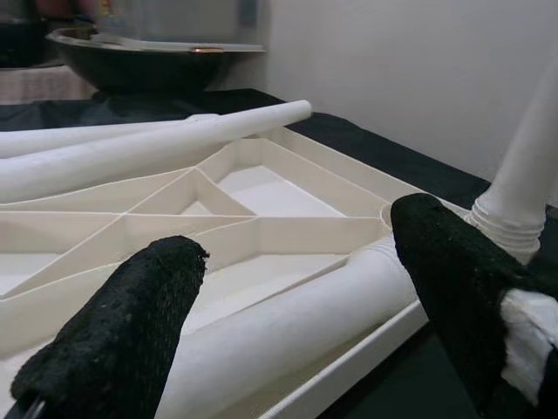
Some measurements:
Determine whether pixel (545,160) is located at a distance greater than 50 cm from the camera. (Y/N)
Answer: N
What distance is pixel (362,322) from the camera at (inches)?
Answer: 7.9 in
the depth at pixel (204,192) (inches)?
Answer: 12.5 in
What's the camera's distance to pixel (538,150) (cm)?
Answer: 22.7 cm
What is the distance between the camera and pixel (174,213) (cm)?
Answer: 30.3 cm
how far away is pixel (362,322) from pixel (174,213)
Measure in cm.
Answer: 18.2 cm
